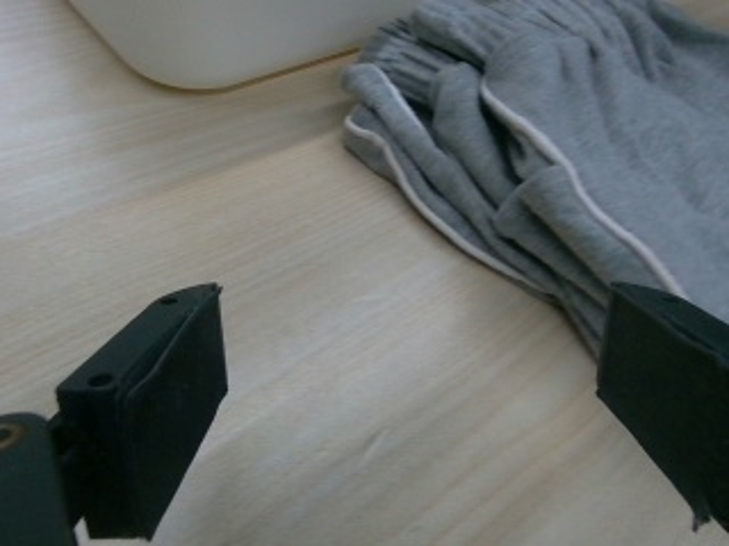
ok so the surface at (254, 258) and the surface at (347, 399), which one is further away from the camera in this shot
Answer:
the surface at (254, 258)
ok so the surface at (433, 501) and the surface at (217, 376), which one is further away from the camera in this shot
Answer:
the surface at (433, 501)
ok so the surface at (413, 358) and the surface at (96, 126), which one is further away from the camera in this shot
Answer:
the surface at (96, 126)
The surface at (611, 67): less than 4 inches from camera? True or false?
Answer:
false
